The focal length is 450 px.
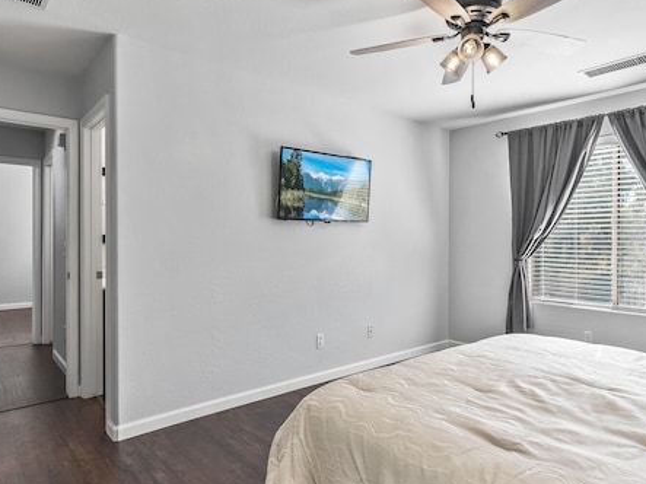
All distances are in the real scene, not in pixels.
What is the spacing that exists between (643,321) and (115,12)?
14.6 ft

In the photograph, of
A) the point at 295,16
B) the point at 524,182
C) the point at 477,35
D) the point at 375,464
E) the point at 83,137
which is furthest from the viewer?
the point at 524,182

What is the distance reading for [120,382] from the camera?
2965 millimetres

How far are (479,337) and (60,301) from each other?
433 centimetres

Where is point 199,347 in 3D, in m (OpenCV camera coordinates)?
(-0.89, 0.77, 3.31)

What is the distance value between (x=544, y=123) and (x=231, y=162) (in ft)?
9.97

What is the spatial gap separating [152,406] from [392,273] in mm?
2544

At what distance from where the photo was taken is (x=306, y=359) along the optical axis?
12.9 ft

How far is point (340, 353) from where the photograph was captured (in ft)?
13.7

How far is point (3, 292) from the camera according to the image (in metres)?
8.27

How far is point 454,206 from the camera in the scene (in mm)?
5112

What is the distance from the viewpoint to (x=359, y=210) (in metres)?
4.26

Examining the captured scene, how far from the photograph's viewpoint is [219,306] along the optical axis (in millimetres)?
3419

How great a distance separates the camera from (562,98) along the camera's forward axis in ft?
13.0

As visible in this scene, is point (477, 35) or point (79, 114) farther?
point (79, 114)

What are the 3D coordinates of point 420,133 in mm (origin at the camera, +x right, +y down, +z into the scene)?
(1082, -1194, 4870)

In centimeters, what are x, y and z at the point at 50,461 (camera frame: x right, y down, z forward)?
(-156, 127, 268)

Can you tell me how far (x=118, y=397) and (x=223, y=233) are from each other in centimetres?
129

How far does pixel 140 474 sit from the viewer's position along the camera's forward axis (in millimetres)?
2517

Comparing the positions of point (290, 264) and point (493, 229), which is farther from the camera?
point (493, 229)

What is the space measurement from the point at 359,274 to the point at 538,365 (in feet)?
7.19

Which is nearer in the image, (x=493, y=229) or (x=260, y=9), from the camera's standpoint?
(x=260, y=9)

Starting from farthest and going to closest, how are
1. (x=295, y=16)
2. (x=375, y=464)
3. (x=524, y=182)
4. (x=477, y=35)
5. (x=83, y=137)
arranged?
(x=524, y=182), (x=83, y=137), (x=295, y=16), (x=477, y=35), (x=375, y=464)
